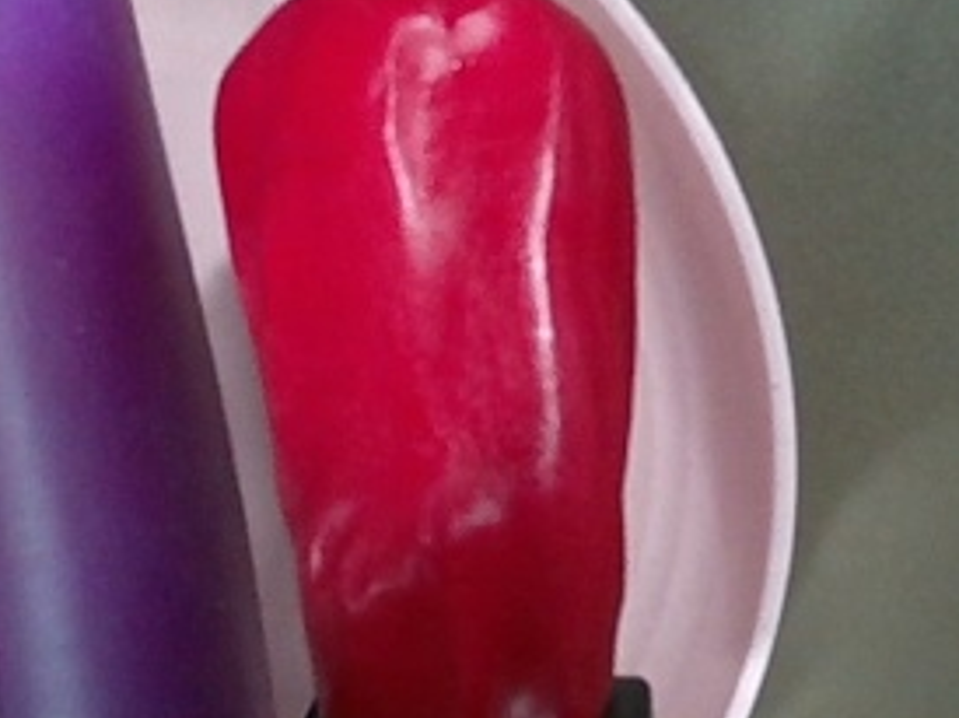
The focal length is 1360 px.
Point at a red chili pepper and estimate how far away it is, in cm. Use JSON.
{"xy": [421, 120], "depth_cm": 13.4}
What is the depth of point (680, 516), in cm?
19.6
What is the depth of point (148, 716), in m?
0.164
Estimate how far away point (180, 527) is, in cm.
16.7
